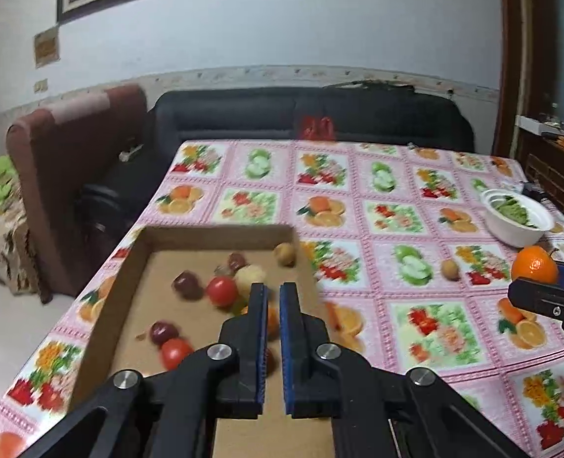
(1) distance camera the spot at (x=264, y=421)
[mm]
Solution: 203 millimeters
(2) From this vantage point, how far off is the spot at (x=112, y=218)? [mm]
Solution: 1187 millimeters
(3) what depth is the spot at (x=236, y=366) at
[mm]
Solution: 77 millimeters
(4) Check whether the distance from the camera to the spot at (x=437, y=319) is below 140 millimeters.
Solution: no
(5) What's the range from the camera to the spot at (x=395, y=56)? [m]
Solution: 1.501 meters
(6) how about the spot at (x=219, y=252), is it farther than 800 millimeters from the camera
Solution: no
